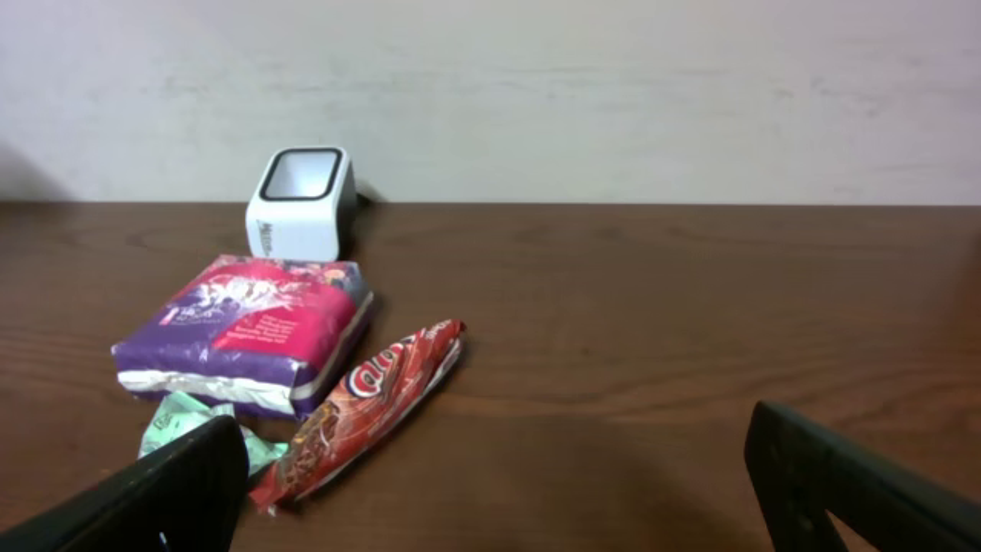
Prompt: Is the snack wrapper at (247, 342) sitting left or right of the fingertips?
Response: Left, as far as I can tell.

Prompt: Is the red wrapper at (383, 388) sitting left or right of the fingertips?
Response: Left, as far as I can tell.

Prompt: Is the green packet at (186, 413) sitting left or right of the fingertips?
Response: Left, as far as I can tell.

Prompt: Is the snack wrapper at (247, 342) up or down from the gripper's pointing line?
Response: You'd move down.

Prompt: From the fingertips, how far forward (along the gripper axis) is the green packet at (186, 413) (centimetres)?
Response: Still 15.2 cm.

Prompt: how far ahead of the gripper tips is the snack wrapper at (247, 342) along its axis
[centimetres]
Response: 18.3 cm.

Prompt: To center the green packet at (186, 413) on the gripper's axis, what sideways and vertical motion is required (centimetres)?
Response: The gripper should go 17.4 cm to the left and 12.0 cm down.

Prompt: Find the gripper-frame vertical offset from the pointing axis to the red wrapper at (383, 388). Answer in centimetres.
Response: The gripper's vertical error to the red wrapper at (383, 388), expressed in its own frame, is 11.6 cm down.

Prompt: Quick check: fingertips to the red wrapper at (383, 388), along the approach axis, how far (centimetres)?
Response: Approx. 17.2 cm.

